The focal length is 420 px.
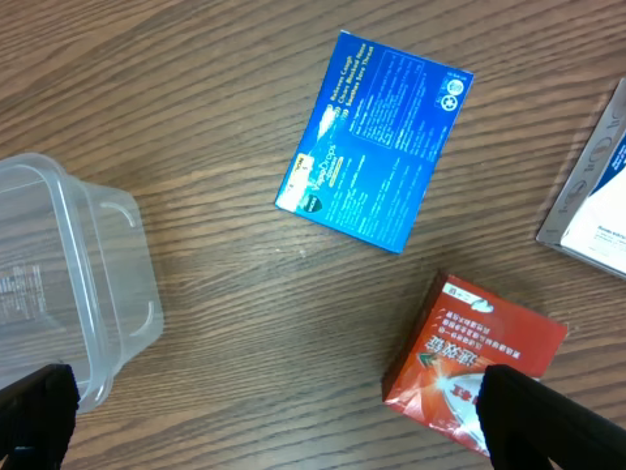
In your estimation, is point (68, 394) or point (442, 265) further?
point (442, 265)

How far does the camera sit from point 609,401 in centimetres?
27.6

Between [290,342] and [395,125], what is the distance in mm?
156

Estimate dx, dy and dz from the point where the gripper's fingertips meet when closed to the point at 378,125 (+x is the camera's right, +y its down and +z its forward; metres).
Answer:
(0.048, -0.098, 0.159)

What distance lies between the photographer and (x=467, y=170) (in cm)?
27.8

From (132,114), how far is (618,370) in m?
0.360

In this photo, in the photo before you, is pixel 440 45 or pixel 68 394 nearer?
pixel 68 394

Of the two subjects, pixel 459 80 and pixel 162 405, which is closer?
pixel 459 80

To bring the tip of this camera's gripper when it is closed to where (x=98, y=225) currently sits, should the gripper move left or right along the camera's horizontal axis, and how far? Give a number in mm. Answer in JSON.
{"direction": "left", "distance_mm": 101}

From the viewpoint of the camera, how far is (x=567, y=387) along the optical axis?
27.8cm

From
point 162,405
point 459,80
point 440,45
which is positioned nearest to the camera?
point 459,80

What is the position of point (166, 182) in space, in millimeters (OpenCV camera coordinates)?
(-105, -38, 295)

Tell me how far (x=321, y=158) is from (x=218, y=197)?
8.2 cm

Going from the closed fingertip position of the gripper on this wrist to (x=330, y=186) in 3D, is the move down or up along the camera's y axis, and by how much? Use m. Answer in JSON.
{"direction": "up", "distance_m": 0.064}

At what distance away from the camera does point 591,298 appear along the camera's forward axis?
27.5cm

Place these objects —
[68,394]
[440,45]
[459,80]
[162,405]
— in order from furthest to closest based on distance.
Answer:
[162,405], [440,45], [459,80], [68,394]

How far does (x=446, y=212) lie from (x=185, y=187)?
0.580ft

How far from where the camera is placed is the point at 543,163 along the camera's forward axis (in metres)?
0.275

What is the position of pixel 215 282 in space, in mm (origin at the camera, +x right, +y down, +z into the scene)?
(-69, 33, 293)

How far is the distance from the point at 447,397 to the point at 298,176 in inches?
6.13

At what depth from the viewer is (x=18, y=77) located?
0.302 metres

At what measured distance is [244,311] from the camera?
0.959 feet

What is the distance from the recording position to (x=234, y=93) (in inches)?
11.38

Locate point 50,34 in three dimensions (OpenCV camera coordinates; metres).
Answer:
(-0.198, -0.152, 0.299)

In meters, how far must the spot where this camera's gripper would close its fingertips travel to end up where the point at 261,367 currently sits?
0.208

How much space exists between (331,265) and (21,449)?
0.728ft

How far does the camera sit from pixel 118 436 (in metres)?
0.302
